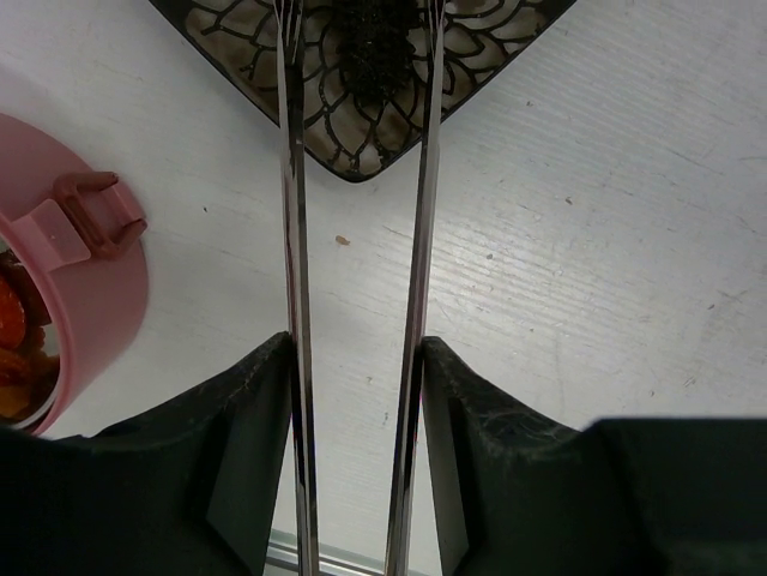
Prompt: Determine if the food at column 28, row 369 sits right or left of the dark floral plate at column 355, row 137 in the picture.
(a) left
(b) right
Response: (a) left

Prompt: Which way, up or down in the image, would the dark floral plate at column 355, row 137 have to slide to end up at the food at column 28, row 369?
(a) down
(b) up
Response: (a) down

